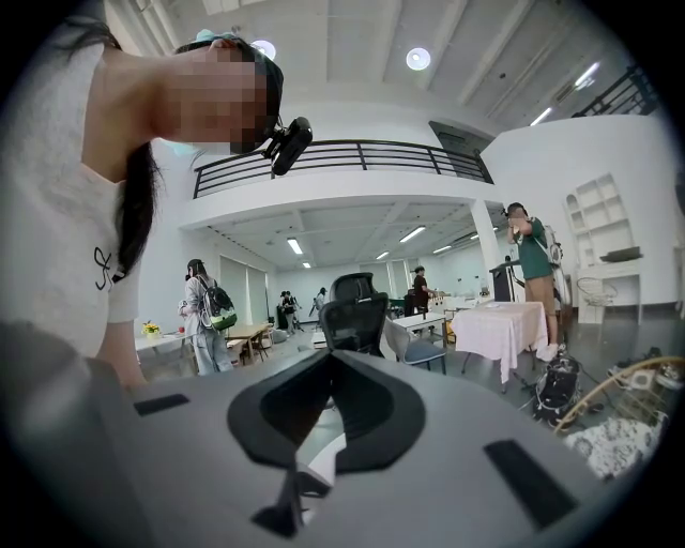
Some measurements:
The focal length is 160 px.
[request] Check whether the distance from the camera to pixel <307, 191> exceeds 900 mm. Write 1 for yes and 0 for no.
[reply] 1
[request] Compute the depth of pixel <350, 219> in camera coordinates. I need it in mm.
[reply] 3288 mm
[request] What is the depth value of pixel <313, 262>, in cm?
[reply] 509.8 cm
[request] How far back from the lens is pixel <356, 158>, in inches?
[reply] 96.1 in
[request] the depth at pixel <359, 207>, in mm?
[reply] 2812 mm
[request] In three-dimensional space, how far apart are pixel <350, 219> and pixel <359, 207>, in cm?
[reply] 50.0 cm
